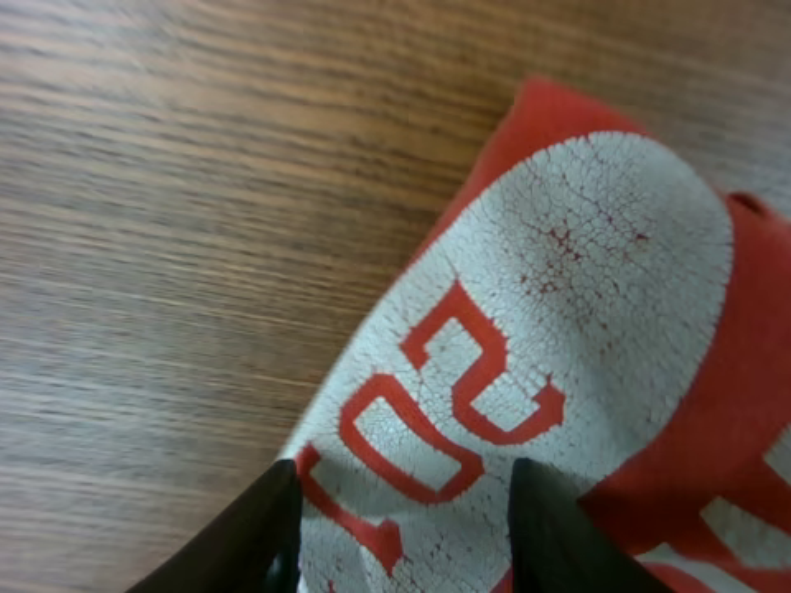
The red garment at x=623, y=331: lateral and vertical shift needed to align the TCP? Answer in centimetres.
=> 3.4 cm to the right and 3.1 cm up should do it.
